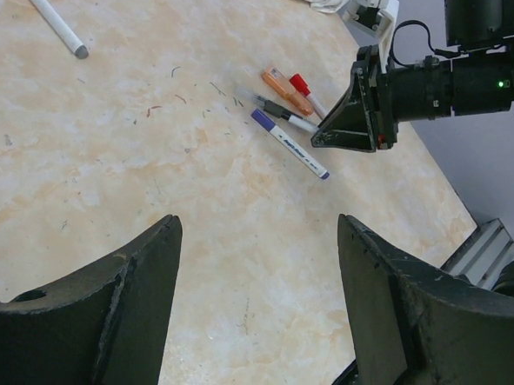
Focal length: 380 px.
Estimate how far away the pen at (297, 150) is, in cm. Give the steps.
Physical size ≈ 12.3 cm
Edge pixels: (253, 111), (327, 177)
Apparent size = √((327 − 253)² + (177 − 111)²) = 99 px
Distance = focal length × physical size ÷ apparent size = 380 × 12.3 ÷ 99 = 47.2 cm
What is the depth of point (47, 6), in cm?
35.9
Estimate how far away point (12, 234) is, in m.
0.268
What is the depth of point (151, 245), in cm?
10.8
